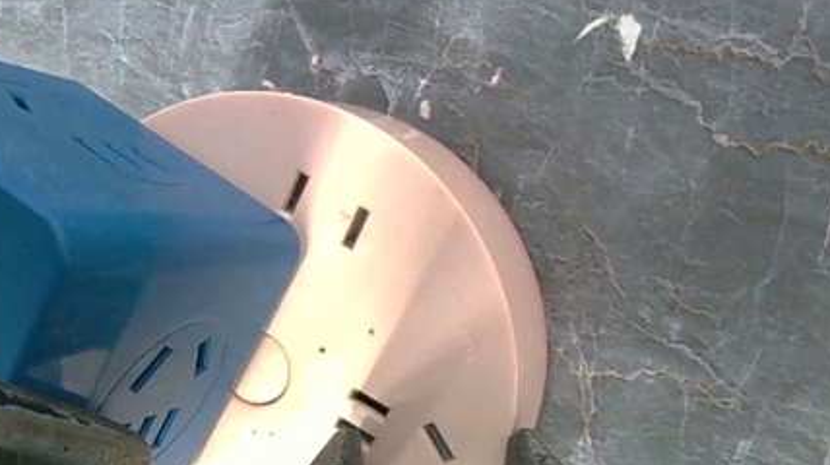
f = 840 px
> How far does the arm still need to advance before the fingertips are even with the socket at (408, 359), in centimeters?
1.0 cm
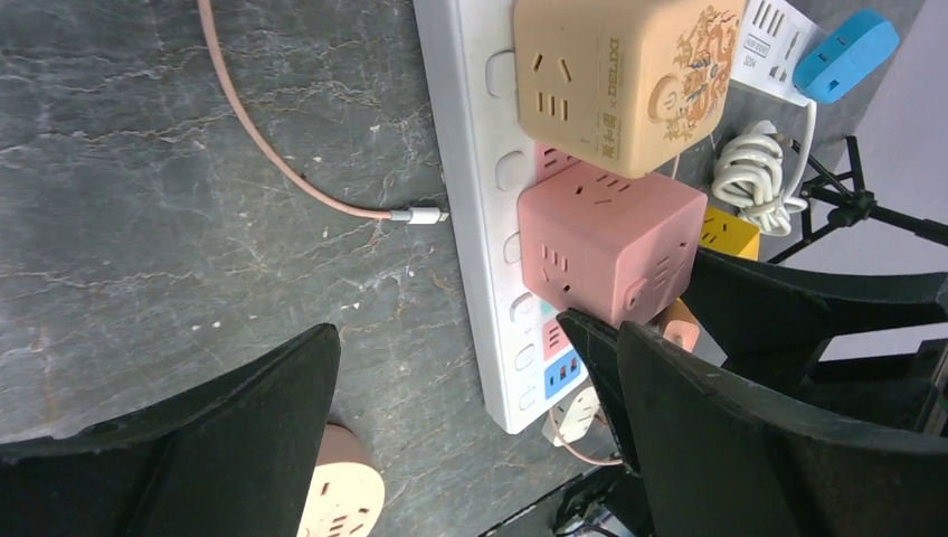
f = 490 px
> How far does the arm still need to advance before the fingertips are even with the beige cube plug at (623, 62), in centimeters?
5.7 cm
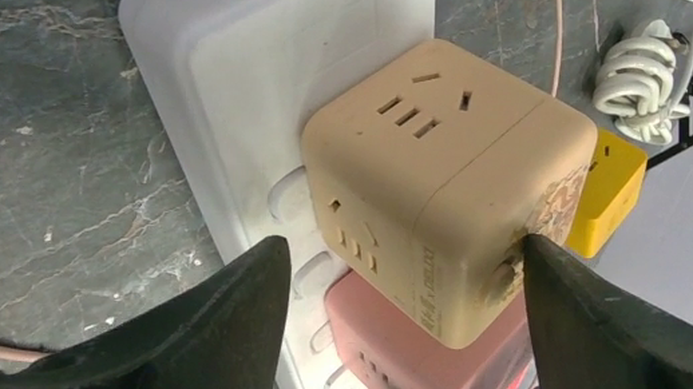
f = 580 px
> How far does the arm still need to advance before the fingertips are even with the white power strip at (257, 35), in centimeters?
2.1 cm
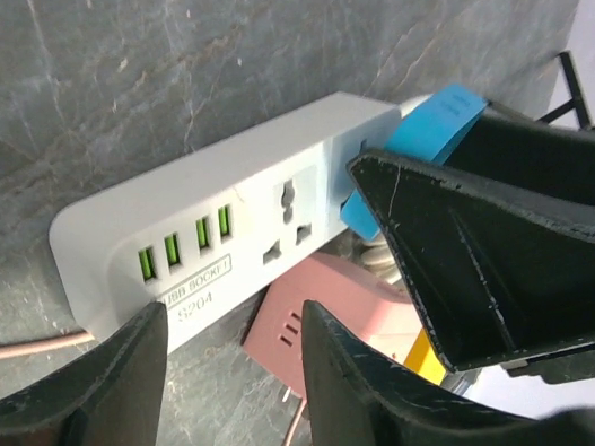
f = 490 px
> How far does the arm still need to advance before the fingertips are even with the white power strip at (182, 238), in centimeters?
1.5 cm
